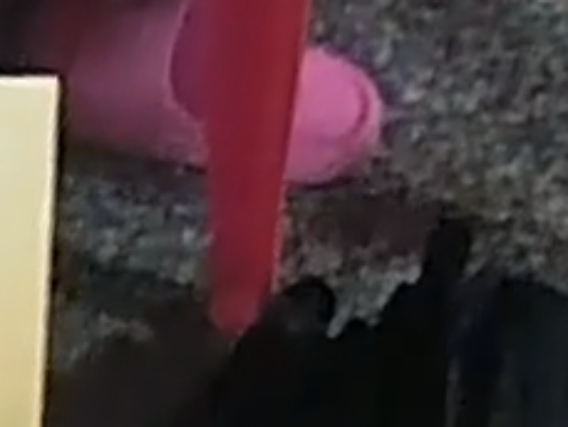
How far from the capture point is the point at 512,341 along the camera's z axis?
42.97 inches

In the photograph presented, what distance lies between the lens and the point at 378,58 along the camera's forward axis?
1.37 m

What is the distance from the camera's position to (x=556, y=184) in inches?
52.56

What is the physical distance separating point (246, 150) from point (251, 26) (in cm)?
10.6

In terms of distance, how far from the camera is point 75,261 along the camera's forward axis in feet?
4.08

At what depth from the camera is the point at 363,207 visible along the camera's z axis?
1294mm

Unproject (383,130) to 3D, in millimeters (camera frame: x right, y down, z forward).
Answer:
(67, -57, 1311)

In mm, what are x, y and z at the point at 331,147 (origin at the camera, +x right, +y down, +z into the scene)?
(31, -44, 1286)

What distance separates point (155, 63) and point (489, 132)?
9.79 inches

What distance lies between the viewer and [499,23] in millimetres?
1413

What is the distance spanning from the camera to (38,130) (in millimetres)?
605

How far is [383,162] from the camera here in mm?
1306

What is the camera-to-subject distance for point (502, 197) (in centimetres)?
131.6

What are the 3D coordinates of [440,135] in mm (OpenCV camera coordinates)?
(107, -54, 1337)
